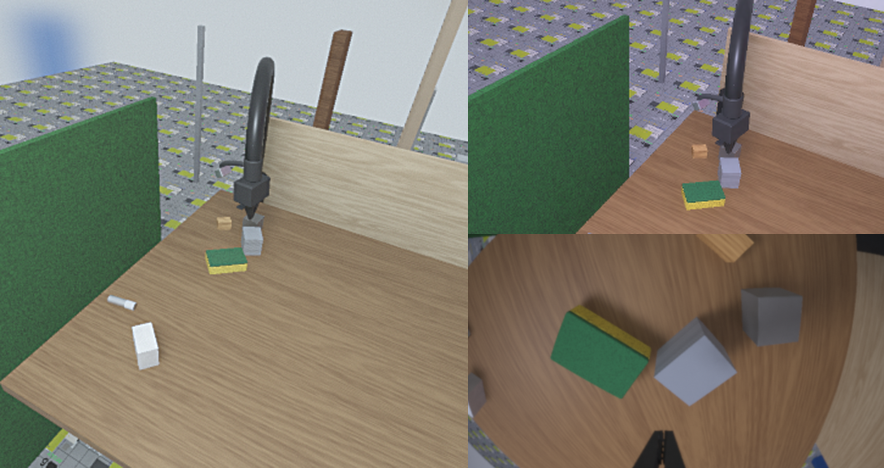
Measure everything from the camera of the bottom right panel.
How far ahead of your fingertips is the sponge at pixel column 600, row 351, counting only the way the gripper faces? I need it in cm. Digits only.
8.5
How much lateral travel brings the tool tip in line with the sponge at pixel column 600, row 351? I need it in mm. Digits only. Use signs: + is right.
-71
